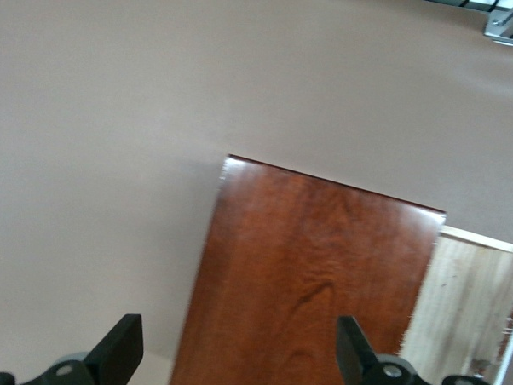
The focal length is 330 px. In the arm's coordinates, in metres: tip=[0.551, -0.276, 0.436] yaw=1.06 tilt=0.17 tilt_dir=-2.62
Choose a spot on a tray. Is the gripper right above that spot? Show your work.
Tray: pixel (466, 307)
Where the gripper would land: (281, 260)
Error right in the picture: about 0.234 m
Error up in the picture: about -0.073 m
Picture right, in the arm's axes = (cos(yaw), sin(yaw)) = (cos(1.06), sin(1.06)) = (0.489, 0.872)
Picture up, in the arm's axes = (-sin(yaw), cos(yaw)) = (-0.872, 0.489)
Move = error right * picture right + error up * picture up = 0.234 * (0.489, 0.872) + (-0.073) * (-0.872, 0.489) = (0.178, 0.168) m
New position = tip + move = (0.551, -0.276) + (0.178, 0.168) = (0.729, -0.108) m
Length of the move = sqrt(0.178^2 + 0.168^2) = 0.245 m
Lined up (within 0.02 m)? 0.245 >= 0.02, so no
